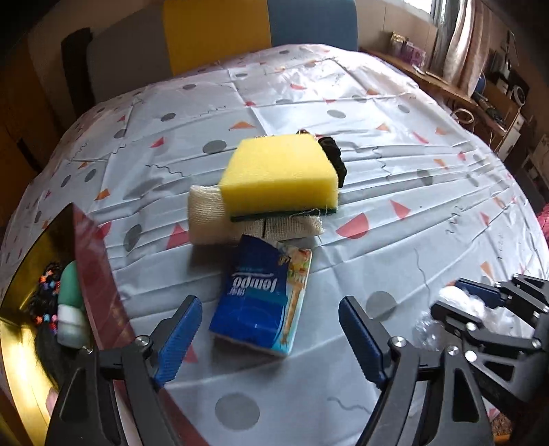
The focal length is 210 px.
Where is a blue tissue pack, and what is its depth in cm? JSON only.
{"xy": [258, 310], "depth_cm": 12.3}
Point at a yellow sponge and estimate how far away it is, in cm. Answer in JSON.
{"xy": [284, 174], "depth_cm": 11.7}
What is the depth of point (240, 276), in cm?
13.3
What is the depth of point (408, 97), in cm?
30.2
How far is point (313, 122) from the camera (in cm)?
26.6
